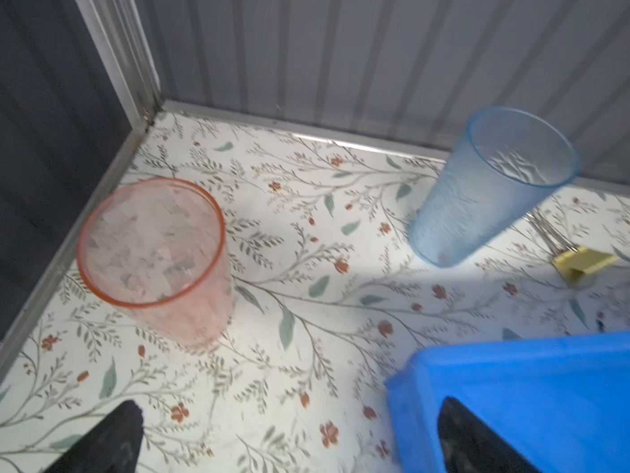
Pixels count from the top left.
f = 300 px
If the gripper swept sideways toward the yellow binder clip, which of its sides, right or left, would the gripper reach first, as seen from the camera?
left
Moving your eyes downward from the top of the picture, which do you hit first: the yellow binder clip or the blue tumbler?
the blue tumbler
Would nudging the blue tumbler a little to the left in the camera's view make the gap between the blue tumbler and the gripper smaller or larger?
smaller
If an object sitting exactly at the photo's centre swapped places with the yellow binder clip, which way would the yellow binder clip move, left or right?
left
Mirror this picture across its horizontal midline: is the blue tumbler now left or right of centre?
right
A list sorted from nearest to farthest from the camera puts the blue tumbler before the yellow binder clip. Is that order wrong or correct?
correct
